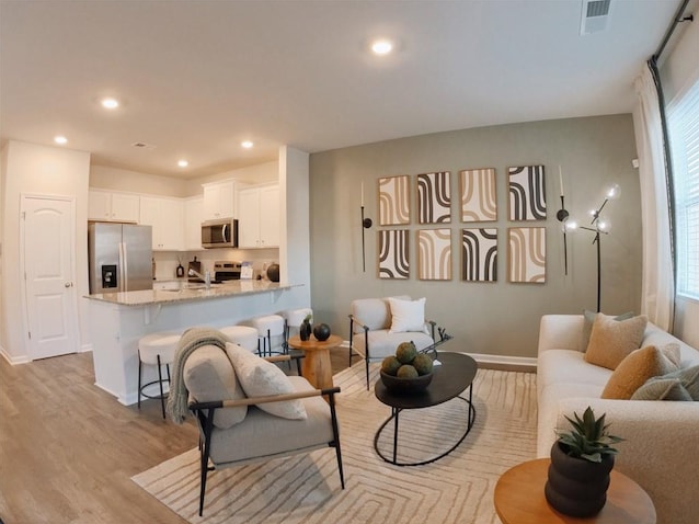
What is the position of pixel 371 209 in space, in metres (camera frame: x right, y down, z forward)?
(0.31, -0.71, 4.95)

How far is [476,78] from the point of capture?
3.11 metres

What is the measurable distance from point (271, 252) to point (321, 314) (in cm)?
141

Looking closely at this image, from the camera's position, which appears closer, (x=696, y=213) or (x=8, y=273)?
(x=696, y=213)

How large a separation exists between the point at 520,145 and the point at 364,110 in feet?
6.12

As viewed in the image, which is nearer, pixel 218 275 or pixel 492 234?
pixel 492 234

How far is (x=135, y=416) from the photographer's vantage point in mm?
3059

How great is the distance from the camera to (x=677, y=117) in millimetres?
2781

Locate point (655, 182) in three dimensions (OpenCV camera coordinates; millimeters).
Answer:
(2505, -651, 2965)

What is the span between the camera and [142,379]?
345 centimetres

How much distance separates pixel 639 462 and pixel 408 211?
3.61 metres

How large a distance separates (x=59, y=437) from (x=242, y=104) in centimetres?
317

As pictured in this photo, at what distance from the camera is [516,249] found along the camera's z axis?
418 cm

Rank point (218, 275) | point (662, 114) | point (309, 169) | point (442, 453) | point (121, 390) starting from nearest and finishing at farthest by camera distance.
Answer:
point (442, 453)
point (662, 114)
point (121, 390)
point (309, 169)
point (218, 275)

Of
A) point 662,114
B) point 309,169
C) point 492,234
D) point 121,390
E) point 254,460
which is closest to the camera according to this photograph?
point 254,460

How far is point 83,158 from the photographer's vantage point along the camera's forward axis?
5.03 m

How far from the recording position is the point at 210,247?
19.8 ft

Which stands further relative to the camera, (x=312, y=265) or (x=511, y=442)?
(x=312, y=265)

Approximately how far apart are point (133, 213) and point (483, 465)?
6215 mm

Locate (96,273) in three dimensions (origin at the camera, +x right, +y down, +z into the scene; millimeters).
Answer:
(-3577, 162, 5132)

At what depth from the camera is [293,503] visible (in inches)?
76.6

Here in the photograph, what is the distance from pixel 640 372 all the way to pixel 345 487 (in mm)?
1614

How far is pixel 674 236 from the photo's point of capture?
9.34ft
